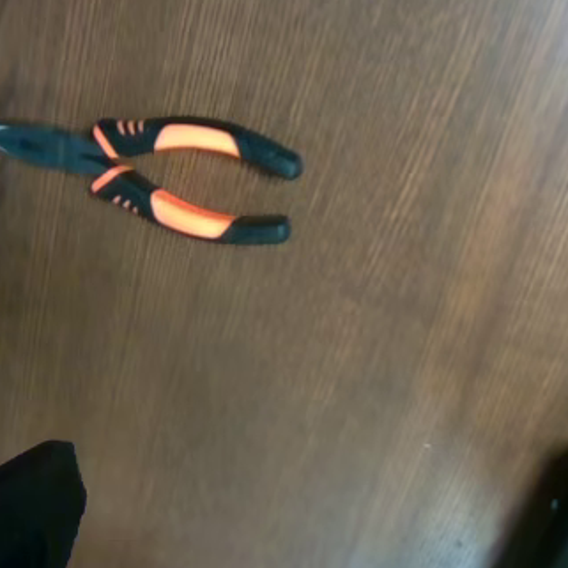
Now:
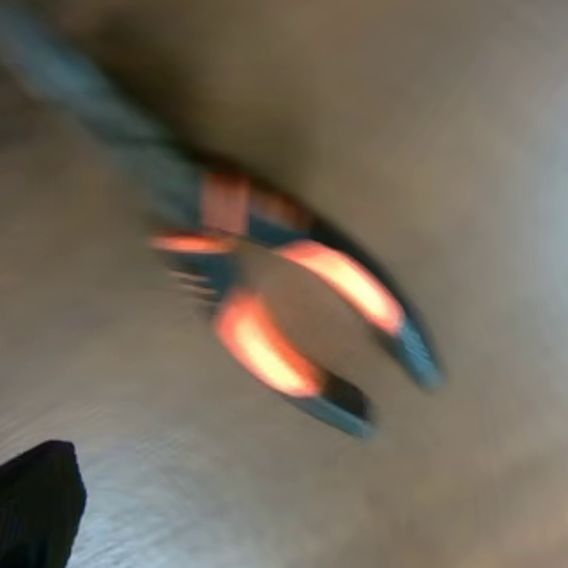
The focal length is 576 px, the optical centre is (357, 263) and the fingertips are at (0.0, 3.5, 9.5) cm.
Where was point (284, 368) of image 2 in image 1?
[209, 223]
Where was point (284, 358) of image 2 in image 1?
[204, 217]
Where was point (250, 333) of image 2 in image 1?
[172, 213]
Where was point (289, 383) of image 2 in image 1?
[217, 230]
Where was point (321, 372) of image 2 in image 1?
[234, 214]
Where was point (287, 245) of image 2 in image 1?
[154, 142]
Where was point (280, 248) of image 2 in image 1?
[154, 147]
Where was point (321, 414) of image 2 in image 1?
[249, 240]
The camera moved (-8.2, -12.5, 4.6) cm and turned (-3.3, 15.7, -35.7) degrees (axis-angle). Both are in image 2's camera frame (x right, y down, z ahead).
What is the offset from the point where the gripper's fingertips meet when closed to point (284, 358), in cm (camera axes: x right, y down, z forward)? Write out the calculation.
Match in image 1: (204, 217)
Lens distortion: small
Corrected for the turn = (204, 217) rotated by (3.3, -15.7, 35.7) degrees = (102, 37)
Parallax in y = 37 − 358 = -321 px
Pixels from centre = 37 − 263 = -226 px
Depth = (focal length × move down − pixels from centre × move ahead) / parallax = (576 × (-12.5) − (-226) × 4.6) / (-321) = (-7200 − (-1039.6)) / (-321) = -6160.4 / (-321) = 19.2 cm
Right of the camera = (x − centre x) × depth / focal length = (284 − 357) × 19.2 / 576 = -2.4 cm
Down from the camera = (y − centre y) × depth / focal length = (358 − 263) × 19.2 / 576 = 3.2 cm
Offset = (right, down, depth) − fingertips = (-2.4, 3.2, 19.2) − (0.0, 3.5, 9.5) = (-2.4, -0.3, 9.7) cm
Between the fingers? no
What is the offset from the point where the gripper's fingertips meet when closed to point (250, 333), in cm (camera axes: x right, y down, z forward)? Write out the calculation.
Match in image 1: (172, 213)
Lens distortion: small
Corrected for the turn = (172, 213) rotated by (3.3, -15.7, 35.7) degrees = (72, 8)
Parallax in y = 8 − 333 = -325 px
Pixels from centre = 8 − 263 = -255 px
Depth = (focal length × move down − pixels from centre × move ahead) / parallax = (576 × (-12.5) − (-255) × 4.6) / (-325) = (-7200 − (-1173)) / (-325) = -6027 / (-325) = 18.5 cm
Right of the camera = (x − centre x) × depth / focal length = (250 − 357) × 18.5 / 576 = -3.4 cm
Down from the camera = (y − centre y) × depth / focal length = (333 − 263) × 18.5 / 576 = 2.2 cm
Offset = (right, down, depth) − fingertips = (-3.4, 2.2, 18.5) − (0.0, 3.5, 9.5) = (-3.4, -1.3, 9.0) cm
Between the fingers? no
